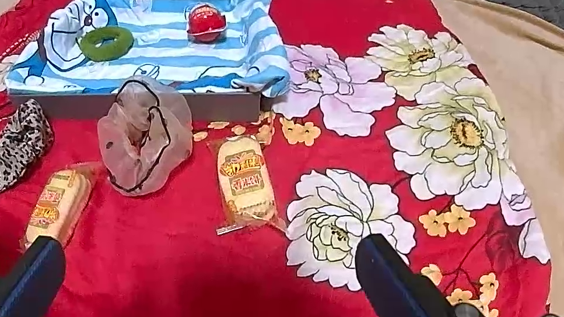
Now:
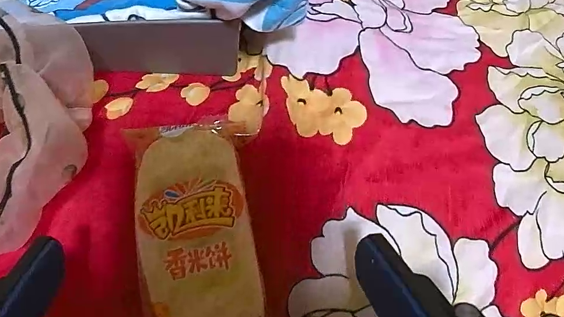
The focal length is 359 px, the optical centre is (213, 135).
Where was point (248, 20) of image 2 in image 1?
[264, 92]
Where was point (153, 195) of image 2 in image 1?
[226, 161]
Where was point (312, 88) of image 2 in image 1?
[295, 123]
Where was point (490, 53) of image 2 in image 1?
[402, 99]
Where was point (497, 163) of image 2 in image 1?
[396, 151]
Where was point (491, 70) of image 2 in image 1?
[401, 108]
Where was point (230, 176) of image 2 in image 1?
[259, 153]
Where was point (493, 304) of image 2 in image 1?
[397, 214]
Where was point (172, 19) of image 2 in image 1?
[228, 92]
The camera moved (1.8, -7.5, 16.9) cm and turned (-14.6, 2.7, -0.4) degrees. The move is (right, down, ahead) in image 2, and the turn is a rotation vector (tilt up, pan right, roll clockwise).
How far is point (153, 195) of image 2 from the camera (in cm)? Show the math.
Match in image 1: (226, 161)
Lens distortion: small
With the camera's turn undone = (226, 161) rotated by (14.6, -2.7, 0.4) degrees = (209, 69)
Disparity in y = 69 - 195 = -126 px
Pixels from centre = 69 - 135 = -66 px
Depth = (focal length · move down - pixels from centre · move ahead) / disparity = (359 · (-7.5) - (-66) · 16.9) / (-126) = (-2692.5 - (-1115.4)) / (-126) = -1577.1 / (-126) = 12.5 cm
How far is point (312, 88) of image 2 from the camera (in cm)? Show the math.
Match in image 1: (295, 123)
Lens distortion: small
With the camera's turn undone = (295, 123) rotated by (14.6, -2.7, 0.4) degrees = (281, 30)
Disparity in y = 30 - 88 = -58 px
Pixels from centre = 30 - 135 = -105 px
Depth = (focal length · move down - pixels from centre · move ahead) / disparity = (359 · (-7.5) - (-105) · 16.9) / (-58) = (-2692.5 - (-1774.5)) / (-58) = -918 / (-58) = 15.8 cm
